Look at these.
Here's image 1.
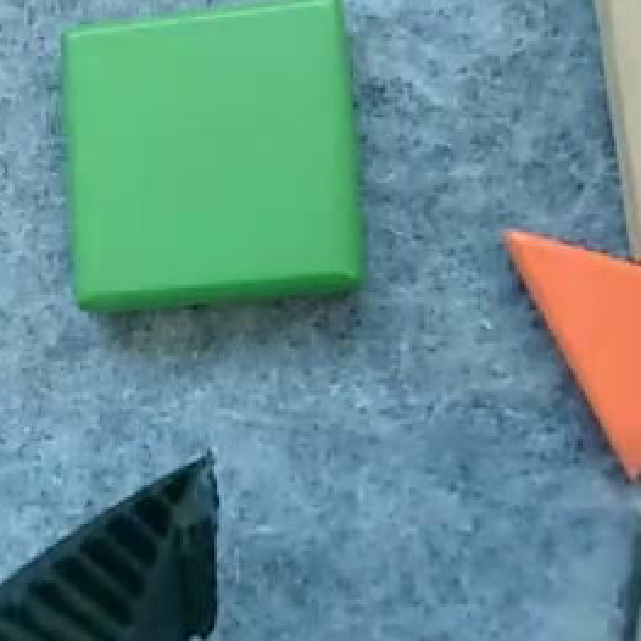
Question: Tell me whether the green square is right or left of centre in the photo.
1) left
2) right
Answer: 1

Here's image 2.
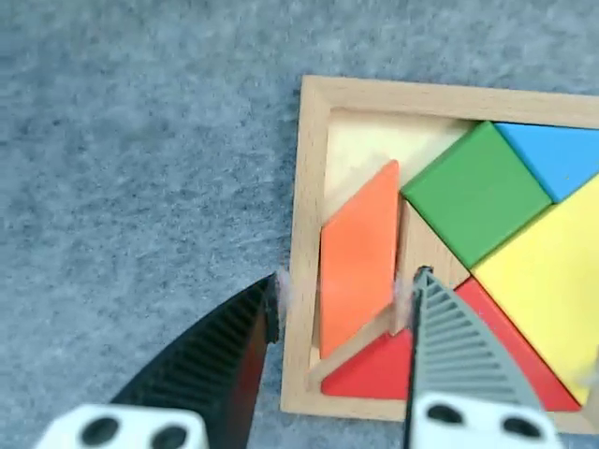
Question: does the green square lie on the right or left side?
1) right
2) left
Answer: 1

